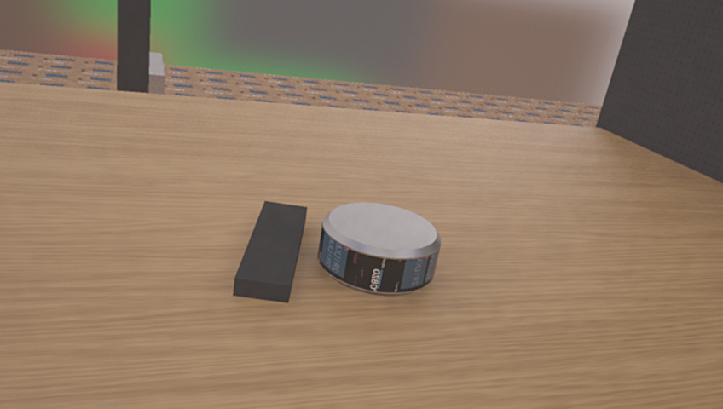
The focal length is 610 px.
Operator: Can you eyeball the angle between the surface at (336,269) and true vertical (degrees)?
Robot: 0
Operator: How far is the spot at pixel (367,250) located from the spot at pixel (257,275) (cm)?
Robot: 7.2
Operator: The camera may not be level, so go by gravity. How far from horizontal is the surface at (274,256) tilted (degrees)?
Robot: 0
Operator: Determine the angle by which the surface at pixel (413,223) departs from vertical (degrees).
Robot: 90
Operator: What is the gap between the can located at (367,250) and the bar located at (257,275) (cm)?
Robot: 1.4
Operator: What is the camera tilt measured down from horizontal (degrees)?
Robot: 22
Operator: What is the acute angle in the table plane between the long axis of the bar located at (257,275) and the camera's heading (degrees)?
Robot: 4
